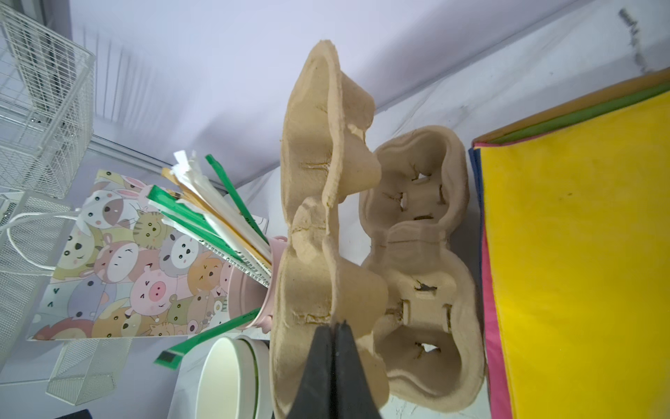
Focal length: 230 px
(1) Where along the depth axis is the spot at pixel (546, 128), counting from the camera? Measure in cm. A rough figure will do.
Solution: about 16 cm
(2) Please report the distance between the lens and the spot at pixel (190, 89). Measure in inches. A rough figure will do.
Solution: about 16 in
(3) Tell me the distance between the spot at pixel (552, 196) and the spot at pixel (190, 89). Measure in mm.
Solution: about 485 mm
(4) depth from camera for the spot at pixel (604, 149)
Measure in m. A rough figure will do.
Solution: about 0.14 m
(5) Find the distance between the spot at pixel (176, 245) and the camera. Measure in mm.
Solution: about 373 mm
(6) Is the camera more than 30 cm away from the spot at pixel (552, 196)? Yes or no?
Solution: no
